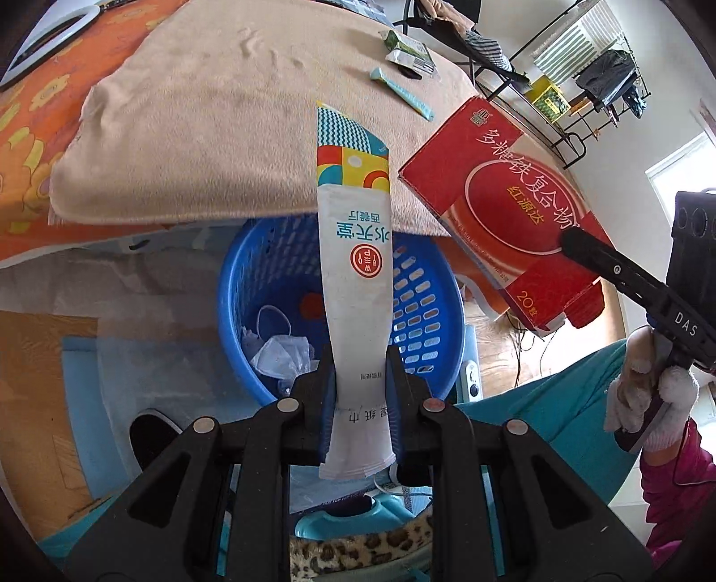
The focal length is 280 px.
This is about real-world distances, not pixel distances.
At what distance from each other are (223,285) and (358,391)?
144 mm

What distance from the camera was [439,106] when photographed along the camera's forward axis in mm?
343

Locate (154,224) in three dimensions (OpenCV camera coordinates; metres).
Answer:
(-0.140, -0.040, 0.149)

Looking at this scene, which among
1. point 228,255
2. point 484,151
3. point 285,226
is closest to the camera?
point 484,151

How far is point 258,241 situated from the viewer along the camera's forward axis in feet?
0.84

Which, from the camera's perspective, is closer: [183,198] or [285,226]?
[183,198]

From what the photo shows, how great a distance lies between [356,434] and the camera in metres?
0.10

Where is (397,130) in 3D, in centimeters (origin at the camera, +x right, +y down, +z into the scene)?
(4.1, -16.2, 26.1)

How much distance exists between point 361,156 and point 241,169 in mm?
91

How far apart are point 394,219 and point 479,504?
0.21m

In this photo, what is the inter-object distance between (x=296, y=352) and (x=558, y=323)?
34.9cm

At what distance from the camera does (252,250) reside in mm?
250

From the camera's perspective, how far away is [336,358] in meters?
0.10

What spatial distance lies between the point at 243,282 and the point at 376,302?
0.21 meters

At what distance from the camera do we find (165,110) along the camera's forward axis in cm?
14.7

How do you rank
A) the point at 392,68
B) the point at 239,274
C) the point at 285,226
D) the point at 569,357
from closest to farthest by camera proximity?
the point at 239,274, the point at 285,226, the point at 392,68, the point at 569,357

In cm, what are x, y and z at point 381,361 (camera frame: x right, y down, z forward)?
(0.9, 3.2, 10.7)

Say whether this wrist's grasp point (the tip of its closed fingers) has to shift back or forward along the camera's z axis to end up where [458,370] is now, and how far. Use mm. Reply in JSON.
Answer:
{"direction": "forward", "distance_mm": 132}

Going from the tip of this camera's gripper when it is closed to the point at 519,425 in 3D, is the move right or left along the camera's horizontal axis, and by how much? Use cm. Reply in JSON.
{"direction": "right", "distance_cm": 4.6}

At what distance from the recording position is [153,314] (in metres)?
0.35

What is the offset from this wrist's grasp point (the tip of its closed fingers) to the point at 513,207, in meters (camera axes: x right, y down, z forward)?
(0.090, -0.079, 0.007)

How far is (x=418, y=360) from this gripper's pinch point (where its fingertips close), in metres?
0.21

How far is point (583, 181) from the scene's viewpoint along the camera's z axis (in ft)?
6.87

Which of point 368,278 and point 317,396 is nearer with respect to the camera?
point 317,396

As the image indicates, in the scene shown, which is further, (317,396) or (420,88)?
(420,88)

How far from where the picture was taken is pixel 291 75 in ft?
0.72

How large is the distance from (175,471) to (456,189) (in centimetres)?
17.8
